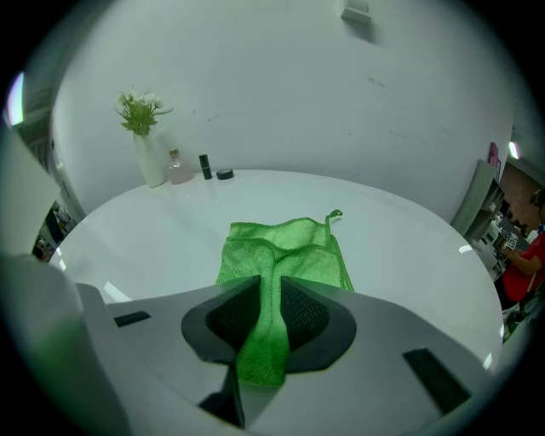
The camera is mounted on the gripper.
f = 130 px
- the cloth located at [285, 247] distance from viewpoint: 135 mm
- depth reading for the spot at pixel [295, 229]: 145 mm
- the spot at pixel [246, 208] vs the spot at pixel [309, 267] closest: the spot at pixel [309, 267]
